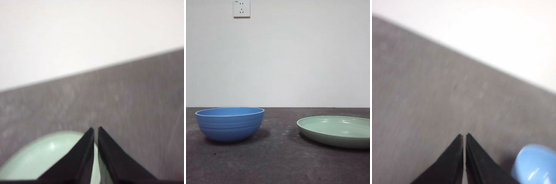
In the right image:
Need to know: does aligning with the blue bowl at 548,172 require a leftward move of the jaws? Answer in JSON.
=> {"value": false}
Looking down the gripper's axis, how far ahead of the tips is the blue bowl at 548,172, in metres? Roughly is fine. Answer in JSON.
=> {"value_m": 0.15}
